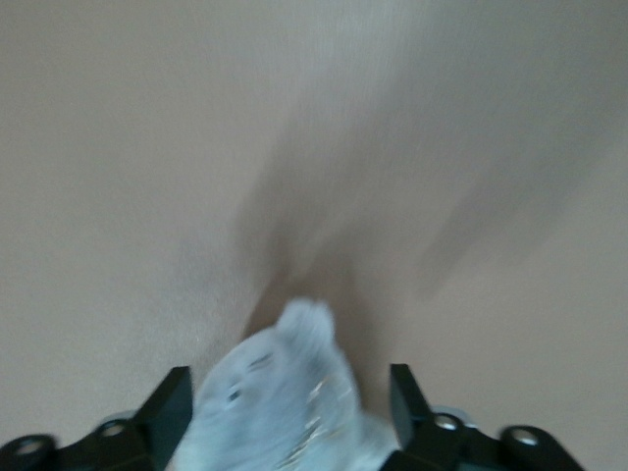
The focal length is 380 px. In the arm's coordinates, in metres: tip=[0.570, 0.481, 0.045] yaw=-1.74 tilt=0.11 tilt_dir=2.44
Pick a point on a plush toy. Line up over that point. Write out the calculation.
Plush toy: at (278, 404)
Going straight down, the gripper lands at: (292, 369)
Offset right in the image ≈ -0.006 m
Offset up in the image ≈ -0.013 m
Image right, in the arm's axes = (cos(yaw), sin(yaw)) = (cos(-1.74), sin(-1.74)) = (-0.168, -0.986)
Image up, in the arm's axes = (-sin(yaw), cos(yaw)) = (0.986, -0.168)
Move = offset right · image right + offset up · image up = -0.006 · (-0.168, -0.986) + (-0.013) · (0.986, -0.168) = (-0.012, 0.008) m
Goal = tip + move = (0.570, 0.481) + (-0.012, 0.008) = (0.558, 0.489) m
Length of the move = √((-0.012)² + 0.008²) = 0.014 m
Lined up before the move (within 0.02 m)? 0.014 < 0.02, so yes
